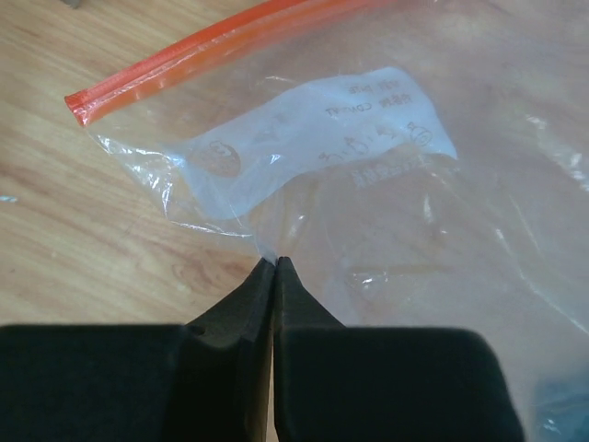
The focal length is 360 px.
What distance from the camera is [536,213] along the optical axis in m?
0.194

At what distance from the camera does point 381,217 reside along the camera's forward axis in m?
0.196

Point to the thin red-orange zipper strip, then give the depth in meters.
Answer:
(213,46), 0.177 meters

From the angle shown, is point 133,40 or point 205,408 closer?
point 205,408

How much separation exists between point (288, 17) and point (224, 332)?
164mm

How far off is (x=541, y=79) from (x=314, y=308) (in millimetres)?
184

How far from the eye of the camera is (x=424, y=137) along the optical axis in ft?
0.621

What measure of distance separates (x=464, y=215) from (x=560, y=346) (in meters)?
0.098

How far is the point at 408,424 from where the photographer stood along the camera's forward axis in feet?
0.092

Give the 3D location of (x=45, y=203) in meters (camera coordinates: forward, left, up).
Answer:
(0.197, 0.137, 0.009)

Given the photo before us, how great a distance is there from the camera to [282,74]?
0.186m

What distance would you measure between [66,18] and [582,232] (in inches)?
11.77

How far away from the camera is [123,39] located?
18.5 cm

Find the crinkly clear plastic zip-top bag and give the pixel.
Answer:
[387,175]

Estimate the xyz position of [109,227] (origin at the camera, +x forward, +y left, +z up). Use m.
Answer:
(0.198, 0.102, -0.005)

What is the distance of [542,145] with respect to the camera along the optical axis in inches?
7.47

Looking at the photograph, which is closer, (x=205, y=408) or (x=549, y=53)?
(x=205, y=408)

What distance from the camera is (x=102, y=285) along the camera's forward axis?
20.3 centimetres
